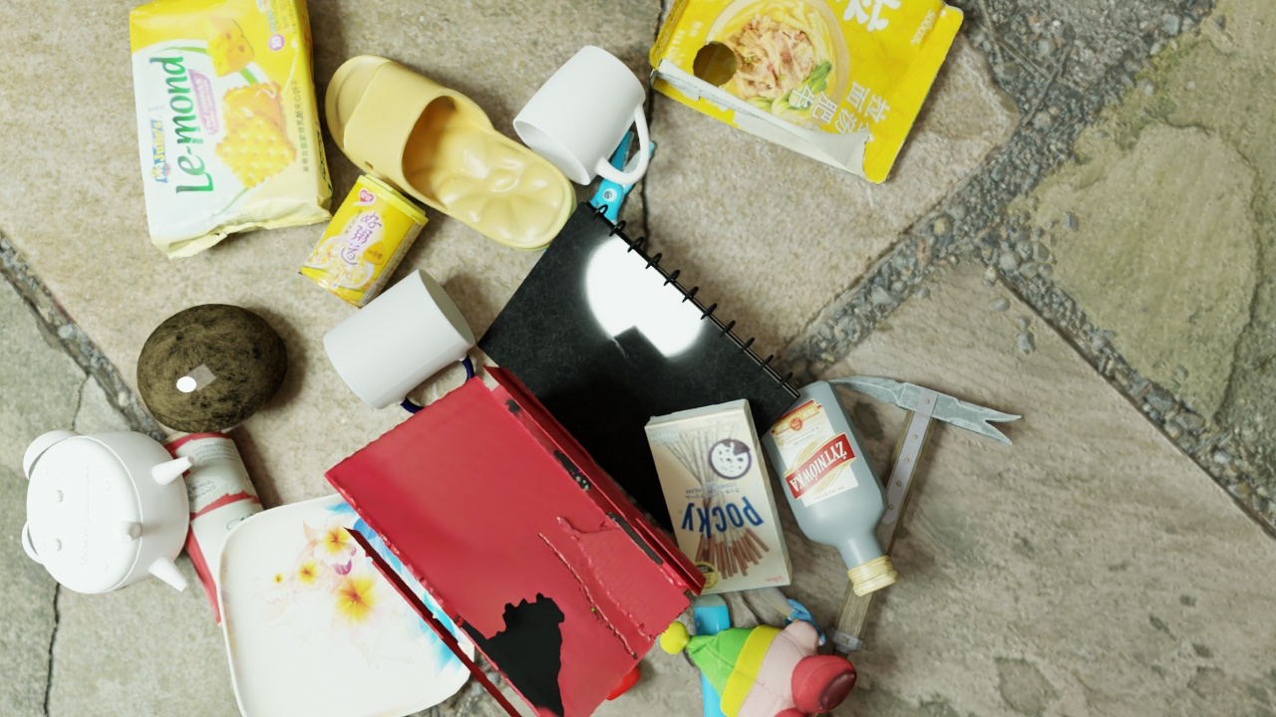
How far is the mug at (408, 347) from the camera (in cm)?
77.4
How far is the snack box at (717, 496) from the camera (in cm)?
71.8
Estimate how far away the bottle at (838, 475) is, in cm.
71.4
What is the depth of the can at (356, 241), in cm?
78.7
